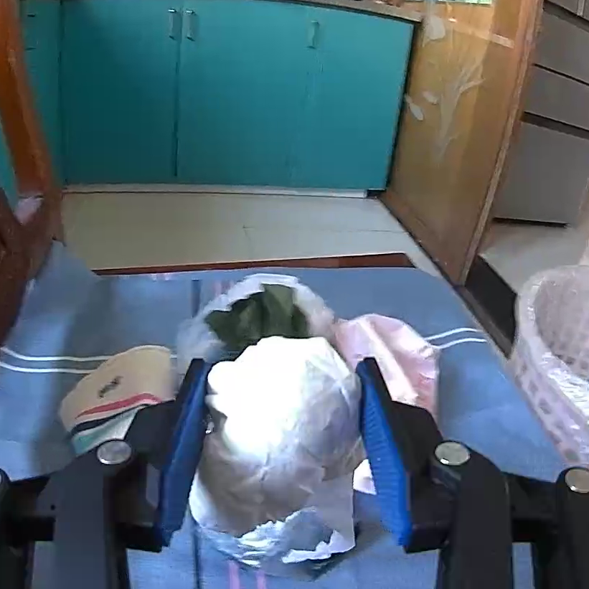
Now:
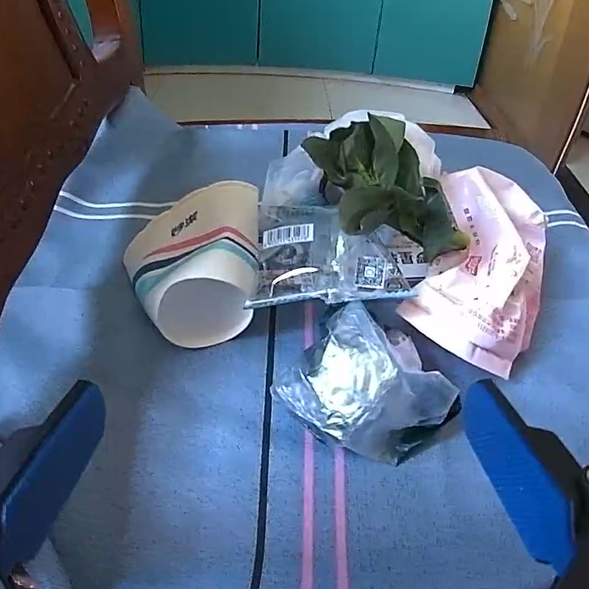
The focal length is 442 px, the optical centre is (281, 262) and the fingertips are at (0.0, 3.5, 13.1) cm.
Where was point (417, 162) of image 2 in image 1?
[307, 323]
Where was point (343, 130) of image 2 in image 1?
[241, 303]
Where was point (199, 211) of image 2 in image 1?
[121, 376]
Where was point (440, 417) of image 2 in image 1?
[346, 546]
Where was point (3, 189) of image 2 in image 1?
out of view
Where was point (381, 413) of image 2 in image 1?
[289, 544]
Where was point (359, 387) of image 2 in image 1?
[267, 525]
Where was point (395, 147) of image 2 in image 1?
[286, 314]
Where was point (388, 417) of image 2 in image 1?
[296, 547]
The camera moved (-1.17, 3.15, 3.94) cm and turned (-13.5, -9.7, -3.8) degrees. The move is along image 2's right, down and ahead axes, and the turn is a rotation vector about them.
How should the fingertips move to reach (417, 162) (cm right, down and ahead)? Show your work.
Same point in image 1: (307, 323)
Lens distortion: too large to triangulate
Depth by eye ≈ 22.1 cm
Right of the camera ≈ 7.1 cm
Down from the camera ≈ -5.2 cm
From the fingertips = (right, down, depth) - fingertips = (7.1, -5.2, 22.1) - (0.0, 3.5, 13.1) = (7.1, -8.7, 9.0) cm
Between the fingers? no
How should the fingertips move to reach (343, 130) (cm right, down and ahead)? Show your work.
Same point in image 1: (241, 303)
Lens distortion: too large to triangulate
Depth by eye ≈ 22.7 cm
Right of the camera ≈ 3.3 cm
Down from the camera ≈ -7.0 cm
From the fingertips = (right, down, depth) - fingertips = (3.3, -7.0, 22.7) - (0.0, 3.5, 13.1) = (3.3, -10.5, 9.6) cm
Between the fingers? no
